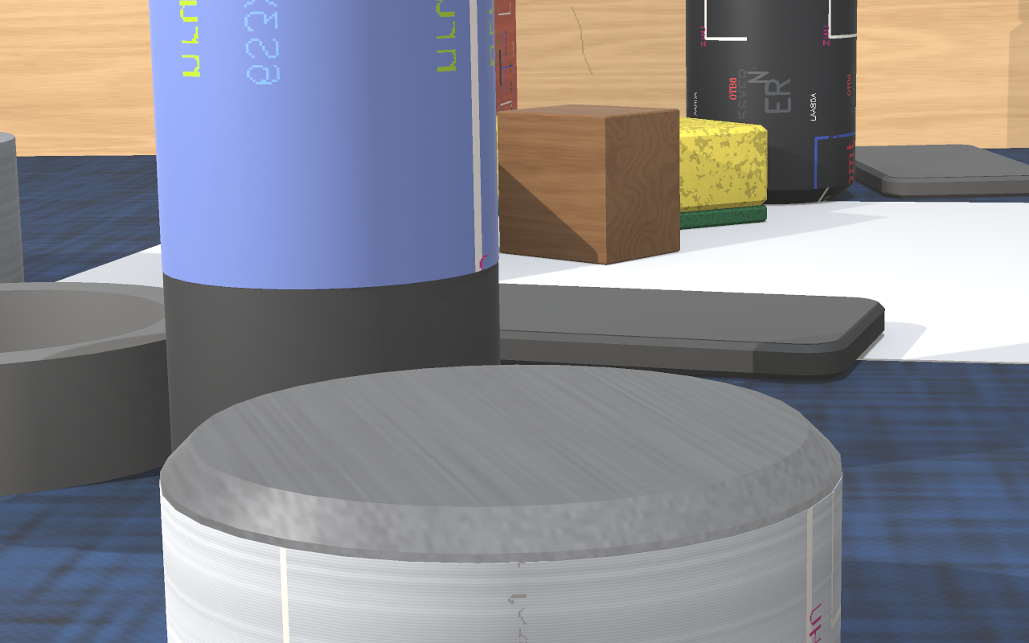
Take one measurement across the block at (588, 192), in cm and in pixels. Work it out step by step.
True size ≈ 5.0 cm
Opposite edges: (588, 105), (588, 262)
Size in pixels = 262 − 105 = 157 px
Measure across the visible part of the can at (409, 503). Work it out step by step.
True size ≈ 8.1 cm
Opposite edges: (161, 503), (841, 503)
Size in pixels = 841 − 161 = 680 px
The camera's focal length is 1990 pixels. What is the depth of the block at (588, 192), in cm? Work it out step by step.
Depth = focal length × true size / size in pixels = 1990 × 5.0 / 157 = 63.4 cm
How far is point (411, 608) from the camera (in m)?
0.211
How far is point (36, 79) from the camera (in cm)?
108.0
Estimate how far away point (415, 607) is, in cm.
21.1
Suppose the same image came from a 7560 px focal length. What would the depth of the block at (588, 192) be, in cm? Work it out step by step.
Depth = focal length × true size / size in pixels = 7560 × 5.0 / 157 = 240.8 cm
